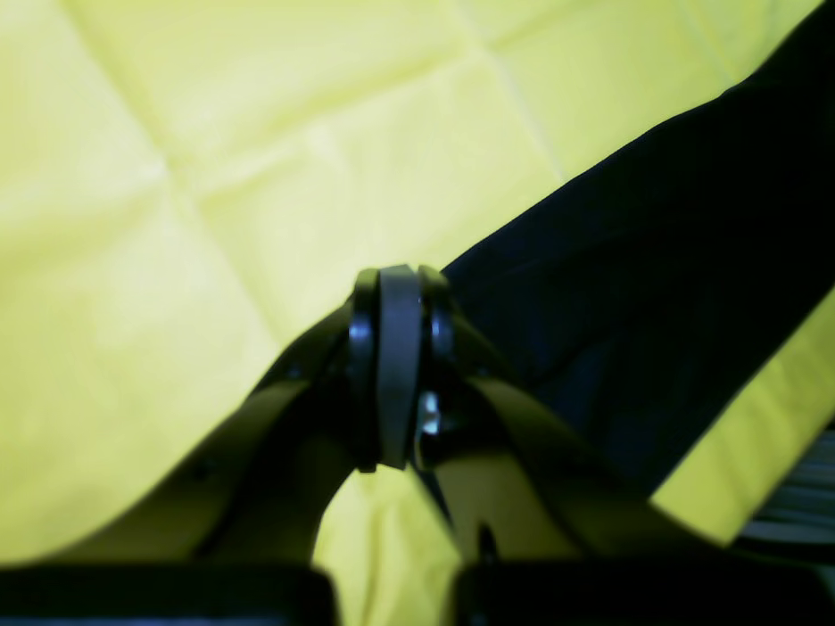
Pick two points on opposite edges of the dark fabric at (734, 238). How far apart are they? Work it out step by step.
Real size ≈ 19.1 cm
Edge pixels: (657, 127), (796, 326)
Apparent size = √((796 − 657)² + (326 − 127)²) = 243 px
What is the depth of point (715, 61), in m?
0.390
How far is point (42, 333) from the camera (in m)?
0.229
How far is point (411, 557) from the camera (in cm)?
26.1
